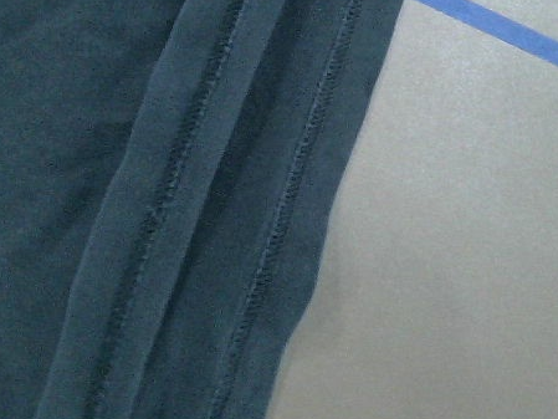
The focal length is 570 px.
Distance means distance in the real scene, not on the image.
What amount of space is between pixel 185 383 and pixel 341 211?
0.081 m

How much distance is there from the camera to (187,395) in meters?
0.191

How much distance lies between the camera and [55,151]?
0.640 ft

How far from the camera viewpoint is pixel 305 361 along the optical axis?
20.2cm

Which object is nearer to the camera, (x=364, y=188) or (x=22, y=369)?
(x=22, y=369)

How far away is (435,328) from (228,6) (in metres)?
0.140

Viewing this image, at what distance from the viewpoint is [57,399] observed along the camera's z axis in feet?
0.612

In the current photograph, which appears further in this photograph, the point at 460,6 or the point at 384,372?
the point at 460,6

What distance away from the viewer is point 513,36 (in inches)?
9.00

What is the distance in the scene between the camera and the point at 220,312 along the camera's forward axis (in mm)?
195

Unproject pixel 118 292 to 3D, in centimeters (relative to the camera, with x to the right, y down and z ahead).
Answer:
(-5.3, 2.8, 19.2)

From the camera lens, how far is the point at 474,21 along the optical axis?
8.97 inches

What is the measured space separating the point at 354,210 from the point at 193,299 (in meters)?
0.067

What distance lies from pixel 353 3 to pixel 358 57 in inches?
0.84

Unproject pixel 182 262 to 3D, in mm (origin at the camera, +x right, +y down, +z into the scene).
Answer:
(-33, 18, 195)

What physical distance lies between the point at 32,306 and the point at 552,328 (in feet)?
0.607

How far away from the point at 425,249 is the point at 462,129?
0.162ft

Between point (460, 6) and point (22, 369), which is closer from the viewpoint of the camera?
point (22, 369)

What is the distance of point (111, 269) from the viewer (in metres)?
0.193

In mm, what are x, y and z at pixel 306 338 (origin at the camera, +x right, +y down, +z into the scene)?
(10, 46, 203)

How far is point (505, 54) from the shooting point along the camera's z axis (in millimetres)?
227
